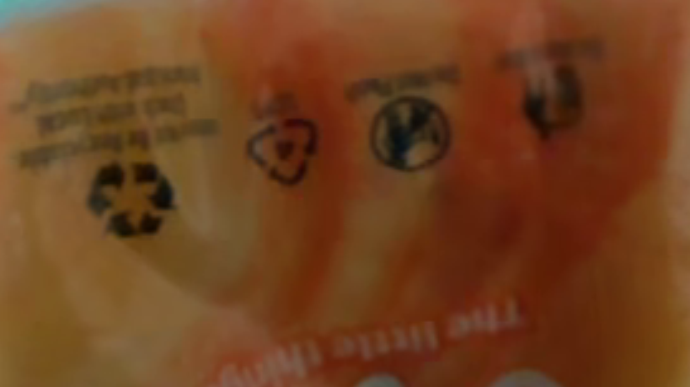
Question: From the viewpoint of this shot, is the spot at pixel x=140, y=330 under 3 centimetres away?
Answer: no

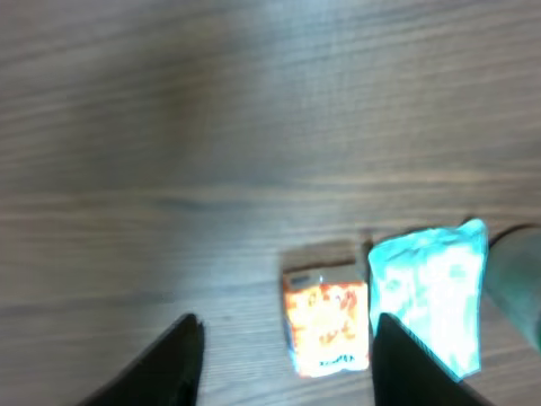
Question: From the viewpoint of this shot, is the spot at pixel x=186, y=284 under 50 centimetres away?
Answer: yes

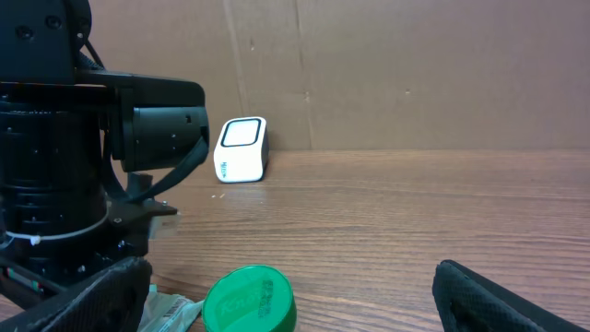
Question: From the viewpoint of this shot, is the spot at pixel x=578, y=224 under 84 centimetres away?
Answer: yes

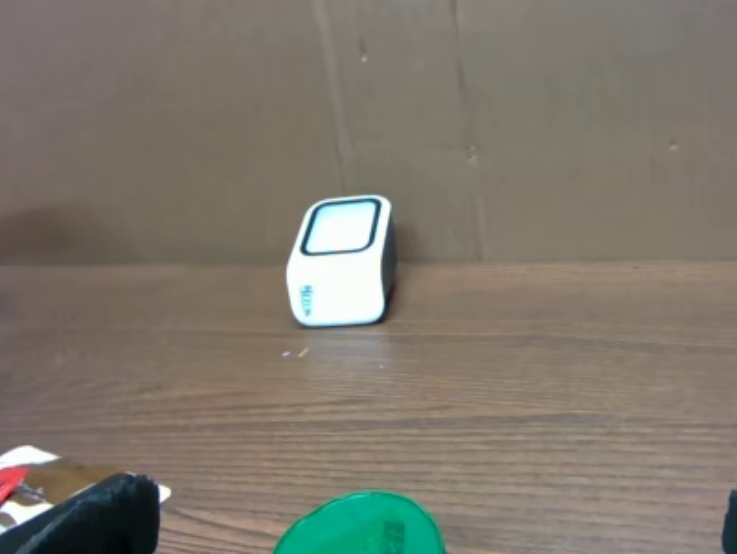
Question: From the viewpoint of this shot, is the spot at pixel x=607, y=396 under 24 centimetres away?
Answer: no

